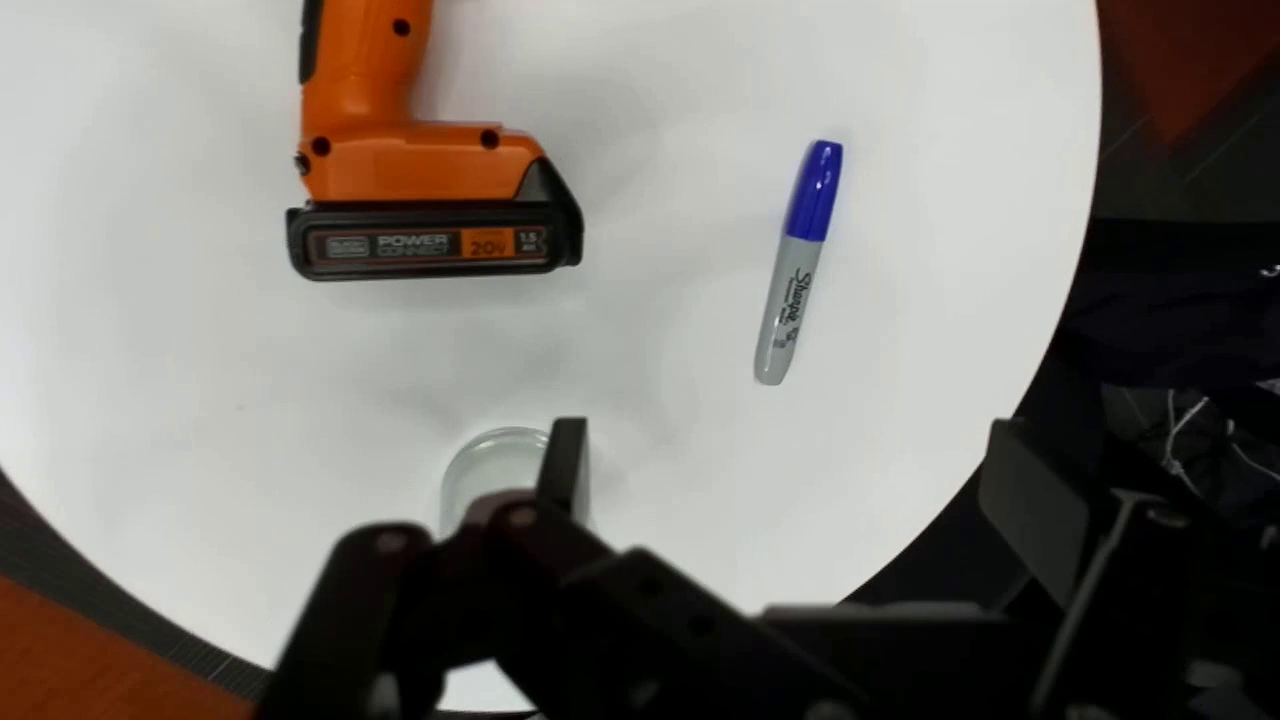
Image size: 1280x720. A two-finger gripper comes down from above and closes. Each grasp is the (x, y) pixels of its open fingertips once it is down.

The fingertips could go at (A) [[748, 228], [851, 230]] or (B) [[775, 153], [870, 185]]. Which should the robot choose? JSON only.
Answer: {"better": "A", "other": "off_balance"}

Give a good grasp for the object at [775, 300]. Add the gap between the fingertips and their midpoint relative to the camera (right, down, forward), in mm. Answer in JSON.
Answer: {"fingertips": [[757, 264], [825, 270]], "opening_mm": 40, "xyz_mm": [79, -51, 398]}

